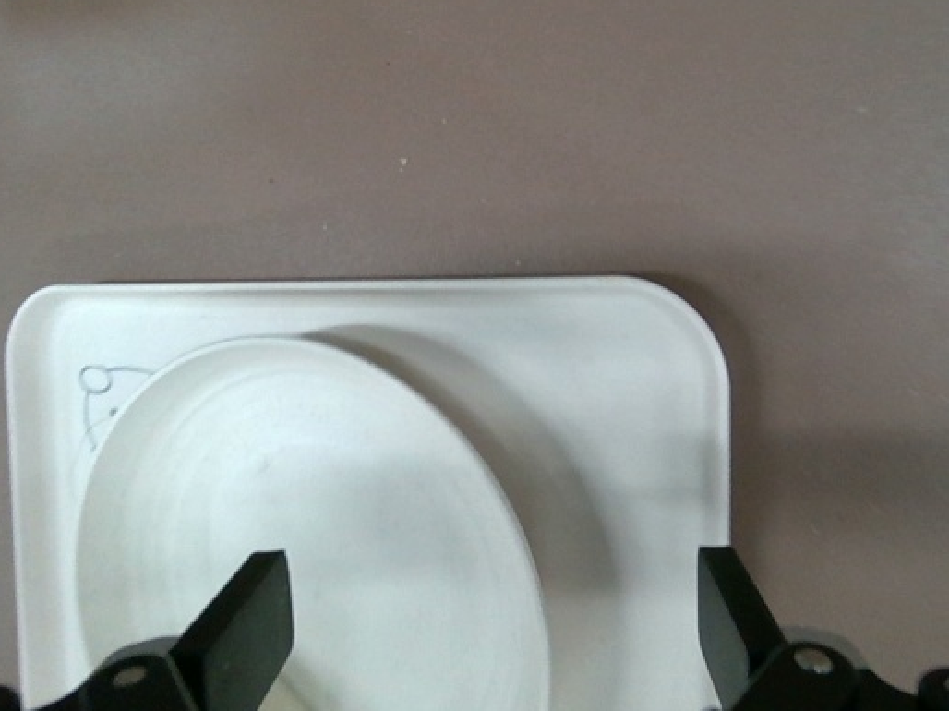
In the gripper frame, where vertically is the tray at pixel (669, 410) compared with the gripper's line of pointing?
Up by 2.0 centimetres.
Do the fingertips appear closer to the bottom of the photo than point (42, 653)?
No.
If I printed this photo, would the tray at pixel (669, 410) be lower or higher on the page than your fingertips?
Higher.
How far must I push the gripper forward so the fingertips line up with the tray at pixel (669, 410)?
About 5.9 centimetres.
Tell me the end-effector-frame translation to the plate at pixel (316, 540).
Left by 7.3 centimetres, down by 4.1 centimetres, forward by 10.0 centimetres.
